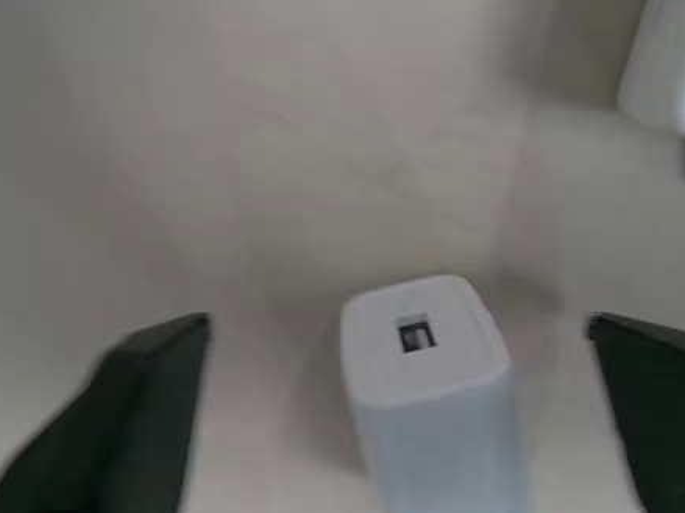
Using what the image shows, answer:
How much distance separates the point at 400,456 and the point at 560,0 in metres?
0.073

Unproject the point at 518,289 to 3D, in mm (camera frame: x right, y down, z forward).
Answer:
(32, 6, 114)

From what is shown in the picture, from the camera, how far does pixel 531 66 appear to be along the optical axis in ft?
0.325

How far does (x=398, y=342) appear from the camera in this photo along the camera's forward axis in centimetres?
9.6

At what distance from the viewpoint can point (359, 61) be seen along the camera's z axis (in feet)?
0.325

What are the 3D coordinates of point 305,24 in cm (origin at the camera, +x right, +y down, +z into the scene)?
(-0.6, -3.6, 9.7)

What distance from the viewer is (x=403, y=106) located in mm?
102

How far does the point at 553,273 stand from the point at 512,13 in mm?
46

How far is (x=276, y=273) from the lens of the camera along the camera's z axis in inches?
4.38

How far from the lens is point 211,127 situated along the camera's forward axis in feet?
0.336

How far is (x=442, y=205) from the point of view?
0.108 m

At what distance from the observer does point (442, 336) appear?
0.095m

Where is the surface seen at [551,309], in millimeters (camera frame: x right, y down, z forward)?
(39, 10, 115)

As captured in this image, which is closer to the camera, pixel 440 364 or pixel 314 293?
pixel 440 364

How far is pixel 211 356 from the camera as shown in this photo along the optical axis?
115 mm

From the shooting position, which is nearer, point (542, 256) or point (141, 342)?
point (141, 342)

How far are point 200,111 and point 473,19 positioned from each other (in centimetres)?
4.5

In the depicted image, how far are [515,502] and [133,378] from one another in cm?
6.0

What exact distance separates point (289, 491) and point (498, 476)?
0.051 meters

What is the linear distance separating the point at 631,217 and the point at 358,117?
0.168 ft

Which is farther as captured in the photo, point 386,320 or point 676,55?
point 386,320
